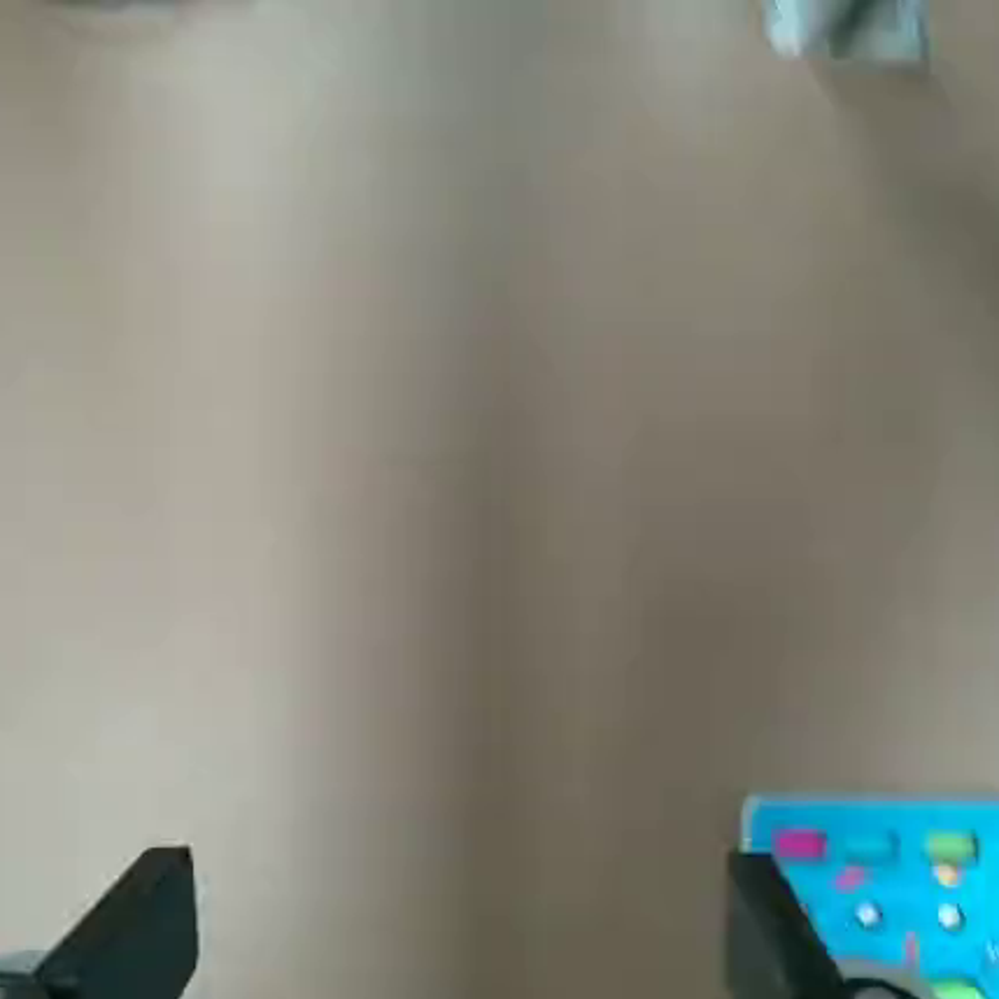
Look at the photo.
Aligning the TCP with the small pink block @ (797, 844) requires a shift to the right.
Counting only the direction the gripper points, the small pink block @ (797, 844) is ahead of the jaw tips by 0.256m.
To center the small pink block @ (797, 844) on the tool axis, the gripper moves 0.137m right and 0.110m down.
